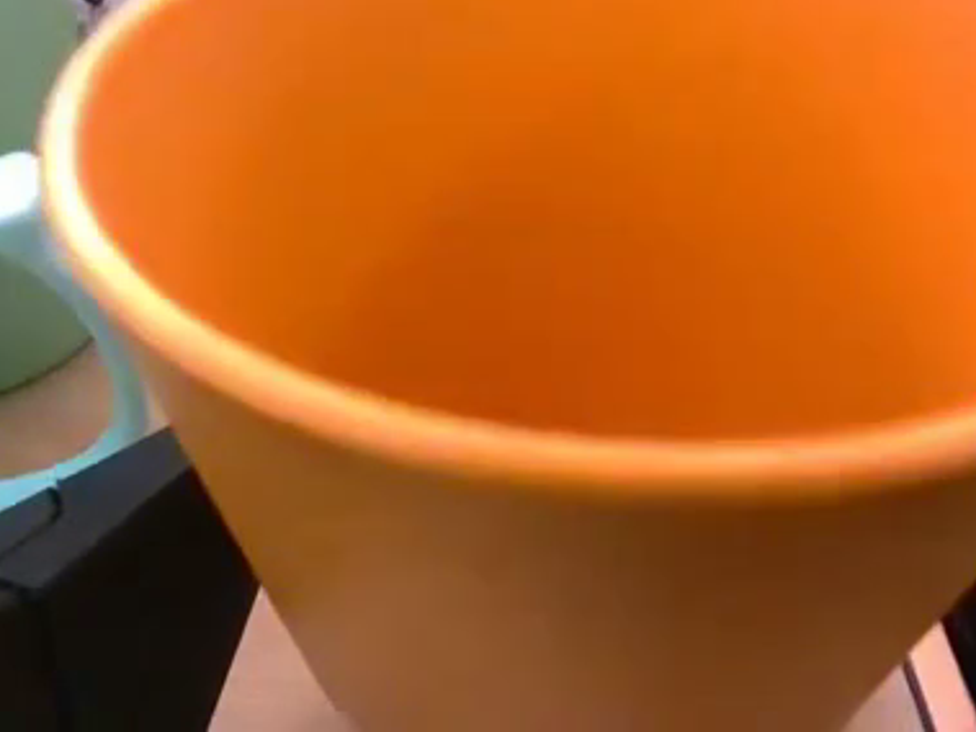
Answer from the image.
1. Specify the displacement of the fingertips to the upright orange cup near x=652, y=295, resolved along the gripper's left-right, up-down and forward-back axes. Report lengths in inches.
0.3 inches to the right, 0.7 inches up and 0.1 inches forward from the fingertips.
